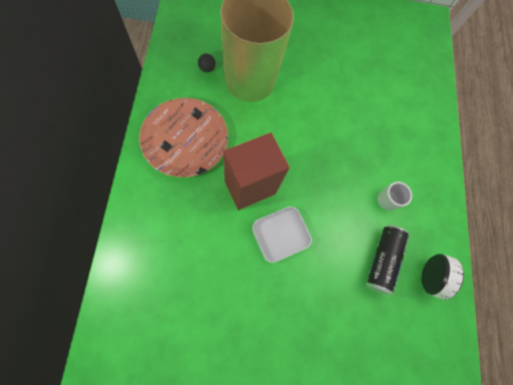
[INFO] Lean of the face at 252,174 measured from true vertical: 90°
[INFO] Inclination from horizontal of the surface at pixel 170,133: 0°
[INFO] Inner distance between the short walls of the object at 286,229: 10.3 cm
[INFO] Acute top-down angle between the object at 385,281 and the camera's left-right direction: 67°
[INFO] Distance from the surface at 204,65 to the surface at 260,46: 20.8 cm
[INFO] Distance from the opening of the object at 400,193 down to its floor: 4.7 cm
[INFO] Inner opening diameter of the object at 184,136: 18.5 cm
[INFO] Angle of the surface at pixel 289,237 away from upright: 90°
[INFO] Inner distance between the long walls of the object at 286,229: 9.0 cm
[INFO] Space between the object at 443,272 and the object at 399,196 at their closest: 11.5 cm
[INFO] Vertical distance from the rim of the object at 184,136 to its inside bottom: 1.6 cm
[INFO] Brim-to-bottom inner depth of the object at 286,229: 1.5 cm
